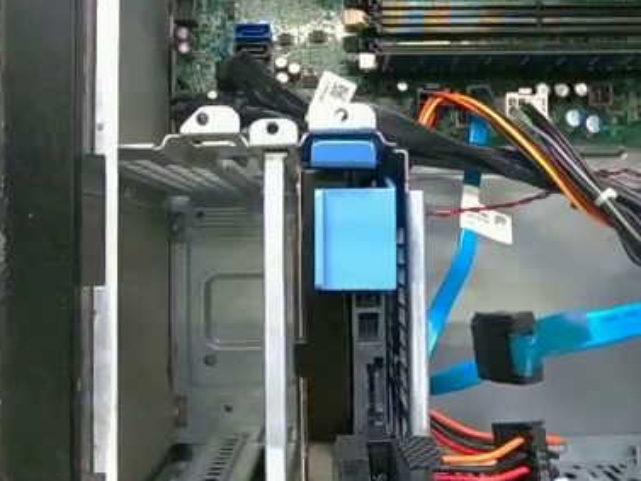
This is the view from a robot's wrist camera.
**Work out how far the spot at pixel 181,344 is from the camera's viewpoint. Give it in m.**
0.330 m

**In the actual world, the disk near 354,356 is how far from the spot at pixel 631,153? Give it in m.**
0.212 m

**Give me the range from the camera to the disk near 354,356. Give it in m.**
0.180 m

